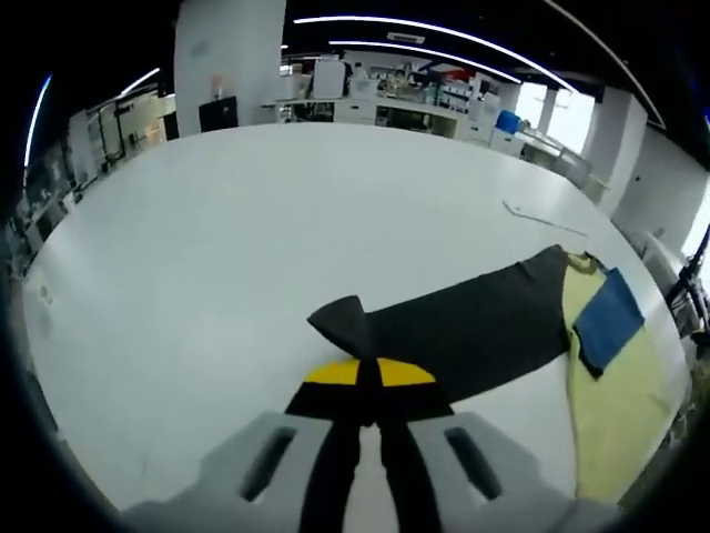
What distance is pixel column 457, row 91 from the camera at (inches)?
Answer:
176
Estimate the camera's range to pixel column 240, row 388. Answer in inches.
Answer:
6
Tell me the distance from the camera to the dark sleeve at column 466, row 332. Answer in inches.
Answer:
8
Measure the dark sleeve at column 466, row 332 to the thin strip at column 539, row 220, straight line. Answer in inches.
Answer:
15
